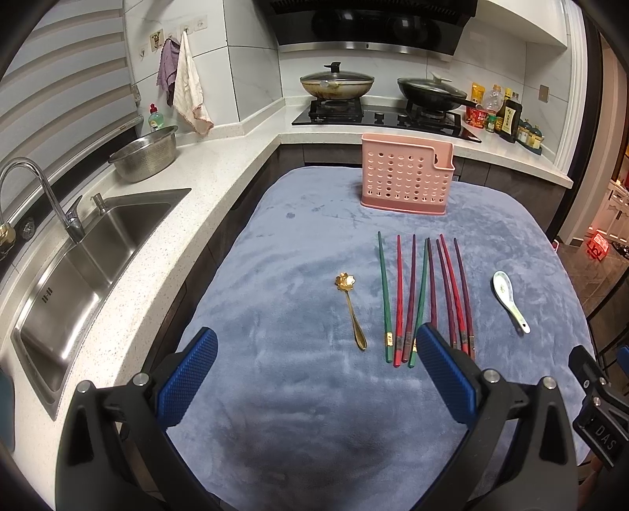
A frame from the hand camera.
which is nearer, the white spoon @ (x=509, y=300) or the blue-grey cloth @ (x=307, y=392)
The blue-grey cloth.
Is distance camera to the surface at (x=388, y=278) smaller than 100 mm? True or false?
False.
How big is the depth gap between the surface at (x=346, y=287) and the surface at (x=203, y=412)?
120 mm.
